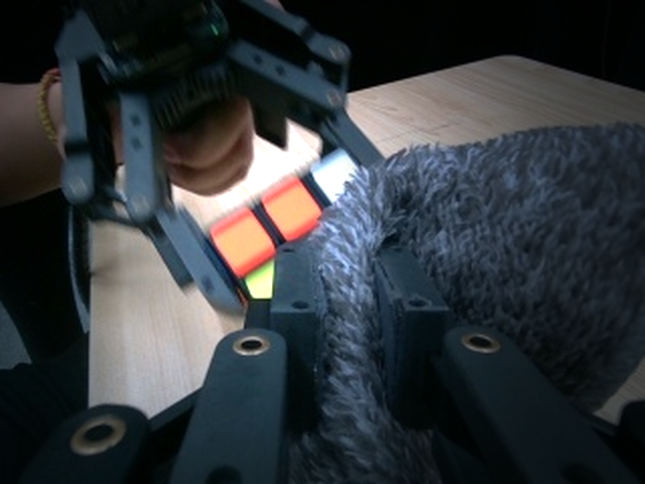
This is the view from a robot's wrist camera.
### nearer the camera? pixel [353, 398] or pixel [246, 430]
It looks like pixel [246, 430] is nearer.

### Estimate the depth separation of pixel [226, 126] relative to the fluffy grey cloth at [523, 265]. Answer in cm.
Looks like 10.7 cm.

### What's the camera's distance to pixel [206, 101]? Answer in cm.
About 19.0 cm from the camera.

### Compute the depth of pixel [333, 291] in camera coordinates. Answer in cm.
About 8.7 cm.

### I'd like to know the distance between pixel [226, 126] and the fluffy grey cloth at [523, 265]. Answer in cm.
Around 14.8 cm.

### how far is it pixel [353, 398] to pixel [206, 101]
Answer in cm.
That's roughly 15.3 cm.

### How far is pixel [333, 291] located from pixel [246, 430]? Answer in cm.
Somewhere around 3.9 cm.

